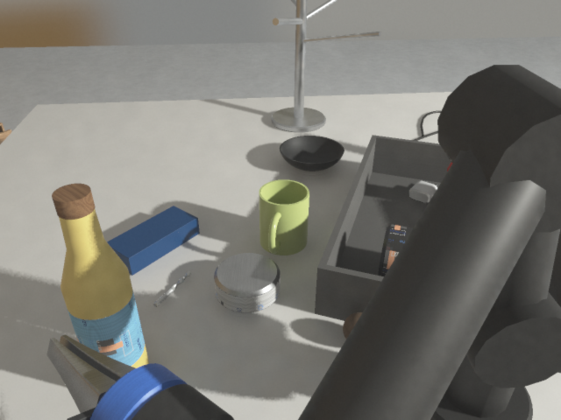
What is the true 3D distance from point (394, 405) to the bowl located at (311, 152)? In centimetres, please. Answer: 74.0 centimetres
Camera-to-bowl located at (311, 152) range? In centimetres, please. Answer: 95.7 centimetres
Which is nearer in depth, the charger located at (422, 192) or the mug located at (283, 216)? Answer: The mug
point (127, 242) further from lens than point (394, 405) Answer: Yes
Relative to the camera, is point (423, 185) nearer than point (57, 256)? Answer: No
What's the z-distance of point (408, 133) from the camera? In centimetres, please. Answer: 105.8 centimetres
Please give distance of the mug located at (283, 216) from the charger located at (422, 192). In centimetres, please. Answer: 28.1 centimetres
